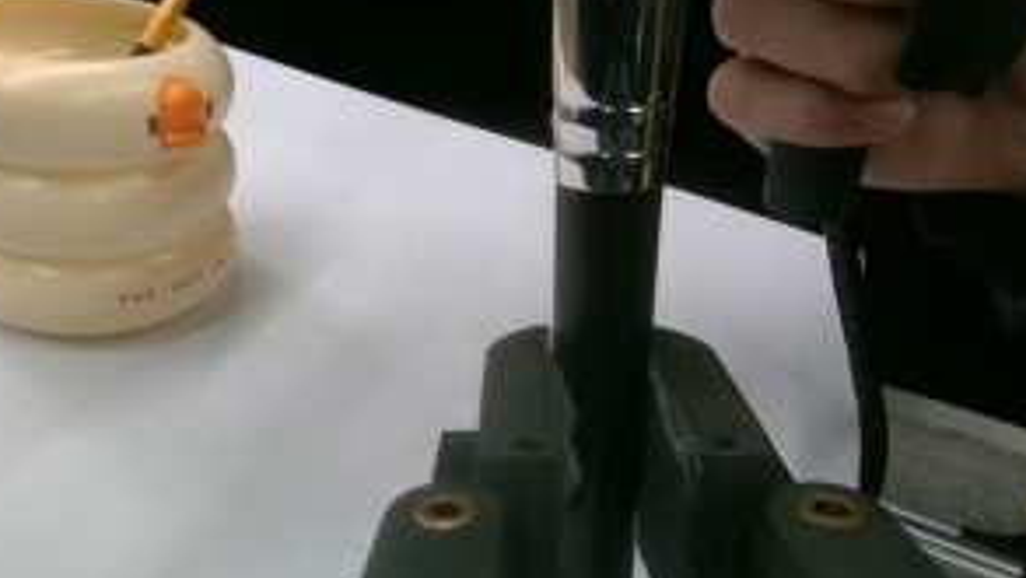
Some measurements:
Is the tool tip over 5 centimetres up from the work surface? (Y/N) Y
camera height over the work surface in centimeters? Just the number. 18.6
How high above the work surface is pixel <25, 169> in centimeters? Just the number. 6.6
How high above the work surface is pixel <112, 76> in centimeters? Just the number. 9.6
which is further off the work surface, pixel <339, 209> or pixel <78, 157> pixel <78, 157>
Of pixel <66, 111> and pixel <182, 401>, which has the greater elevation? pixel <66, 111>
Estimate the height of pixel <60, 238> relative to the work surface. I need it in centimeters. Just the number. 4.4
